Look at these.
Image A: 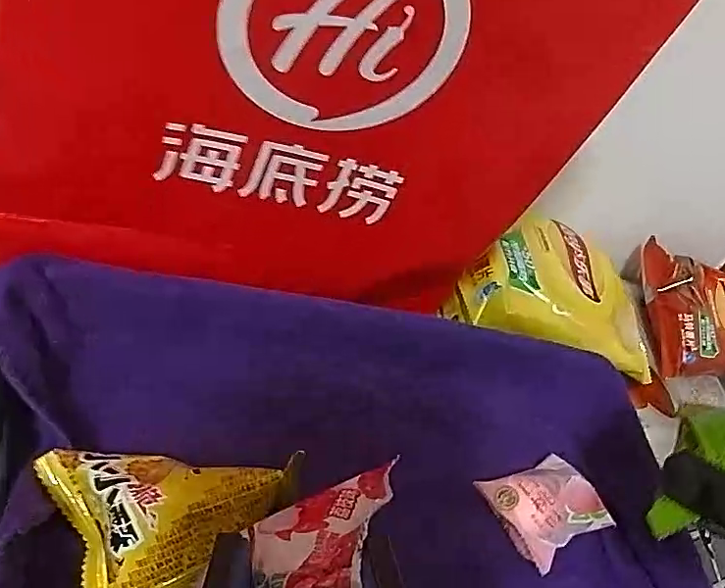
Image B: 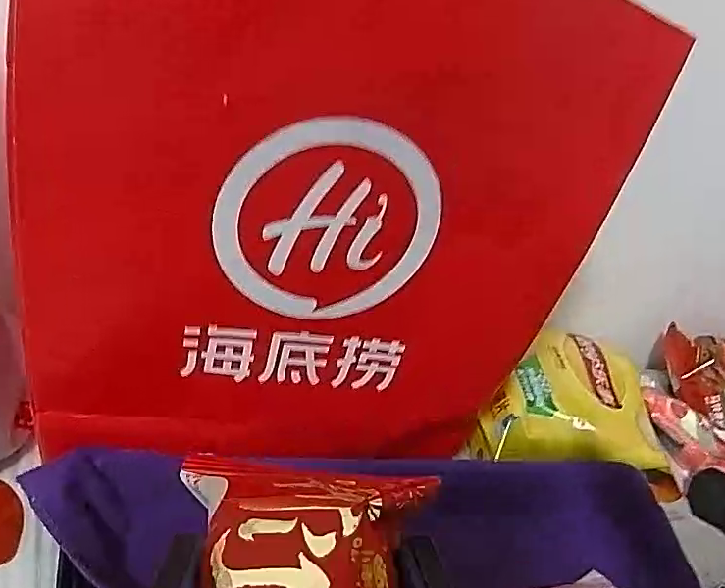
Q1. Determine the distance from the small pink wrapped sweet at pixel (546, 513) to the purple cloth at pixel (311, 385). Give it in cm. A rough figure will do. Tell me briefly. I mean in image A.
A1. Close to 13 cm.

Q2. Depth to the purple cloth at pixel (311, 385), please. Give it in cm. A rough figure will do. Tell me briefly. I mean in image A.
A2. Around 27 cm.

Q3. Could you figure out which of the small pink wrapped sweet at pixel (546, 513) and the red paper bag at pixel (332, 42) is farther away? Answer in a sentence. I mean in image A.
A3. The small pink wrapped sweet is further.

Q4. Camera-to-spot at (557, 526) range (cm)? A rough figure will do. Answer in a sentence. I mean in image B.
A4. The camera is 32 cm from the spot at (557, 526).

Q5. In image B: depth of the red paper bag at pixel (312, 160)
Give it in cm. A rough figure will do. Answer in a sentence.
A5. It's 20 cm away.

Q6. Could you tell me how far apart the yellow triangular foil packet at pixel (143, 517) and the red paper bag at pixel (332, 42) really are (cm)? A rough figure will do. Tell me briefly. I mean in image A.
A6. Somewhere around 16 cm.

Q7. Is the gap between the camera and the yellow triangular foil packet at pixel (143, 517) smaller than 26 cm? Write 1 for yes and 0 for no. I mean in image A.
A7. 1

